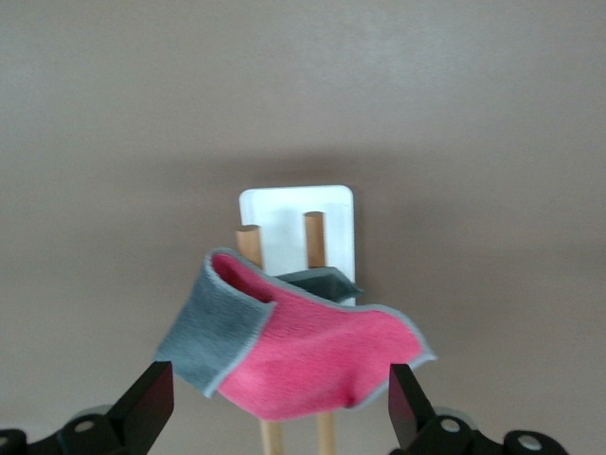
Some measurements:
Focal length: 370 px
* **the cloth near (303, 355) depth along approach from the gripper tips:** 8.1 cm
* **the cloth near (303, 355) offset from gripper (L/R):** 0.8 cm right
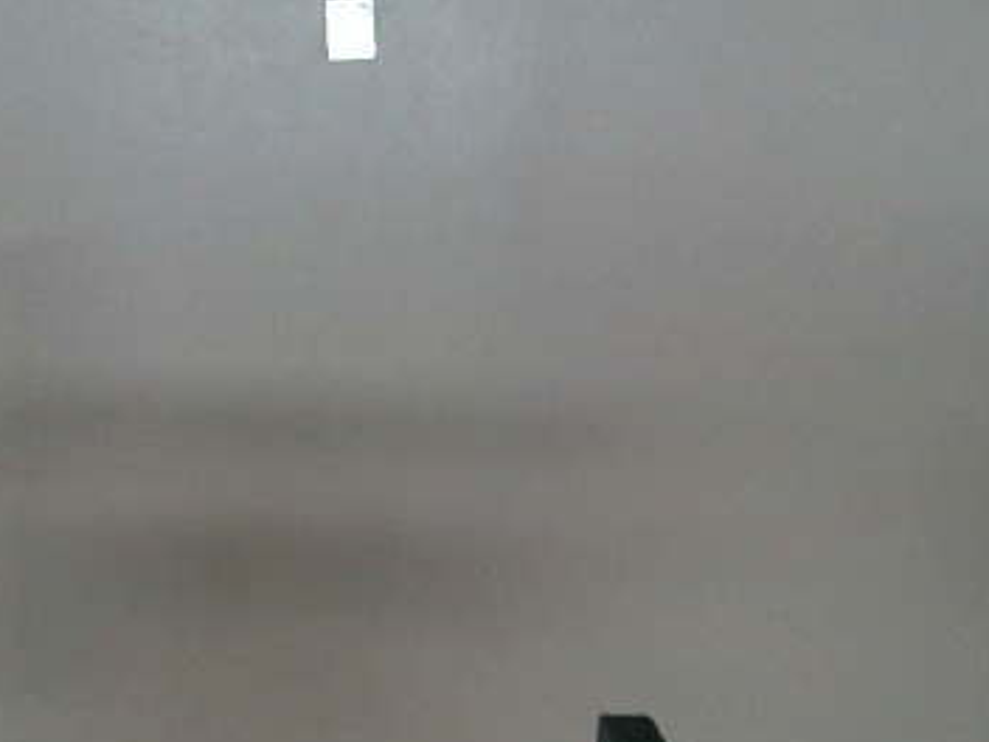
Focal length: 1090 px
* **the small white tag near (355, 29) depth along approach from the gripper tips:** 40.9 cm
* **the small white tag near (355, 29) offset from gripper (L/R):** 1.3 cm right
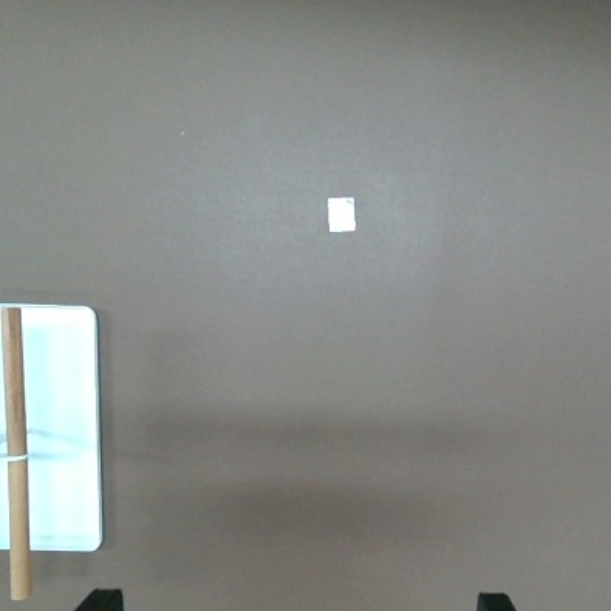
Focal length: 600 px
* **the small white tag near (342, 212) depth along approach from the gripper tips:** 40.9 cm
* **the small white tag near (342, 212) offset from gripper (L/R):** 1.1 cm right
